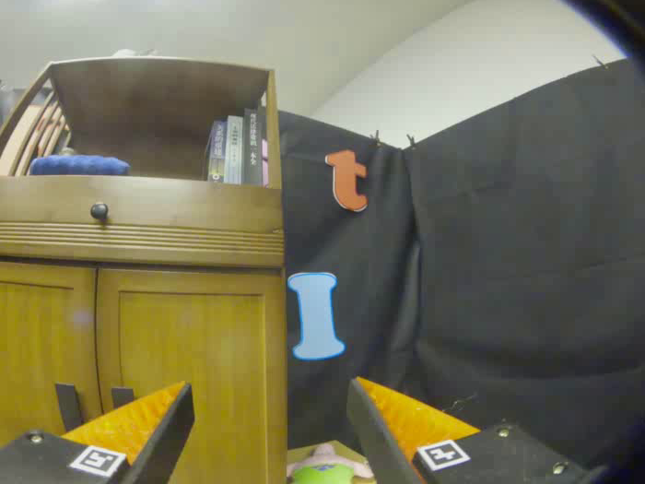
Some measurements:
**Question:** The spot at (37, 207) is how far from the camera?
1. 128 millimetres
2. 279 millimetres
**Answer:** 2

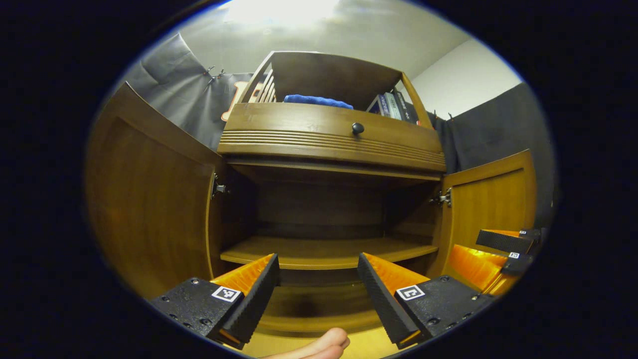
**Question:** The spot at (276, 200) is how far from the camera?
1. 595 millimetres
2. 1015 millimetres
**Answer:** 1

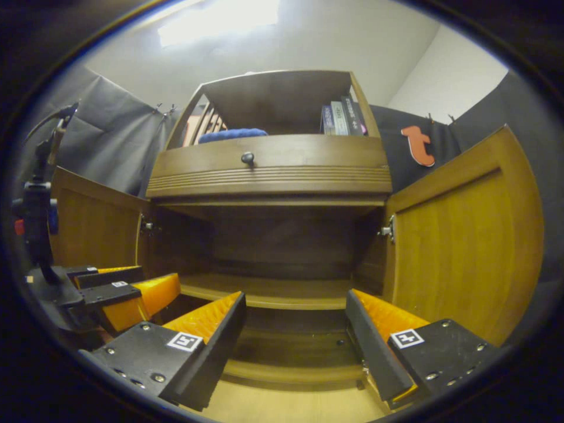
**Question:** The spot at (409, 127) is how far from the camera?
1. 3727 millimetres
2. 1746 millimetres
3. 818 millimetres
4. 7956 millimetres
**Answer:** 3

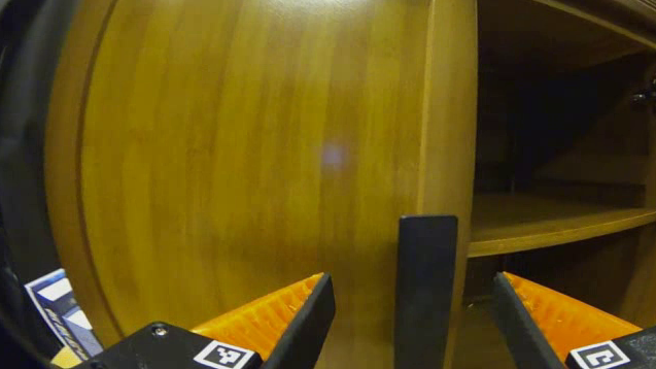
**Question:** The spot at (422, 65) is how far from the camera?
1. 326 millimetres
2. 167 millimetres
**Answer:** 2

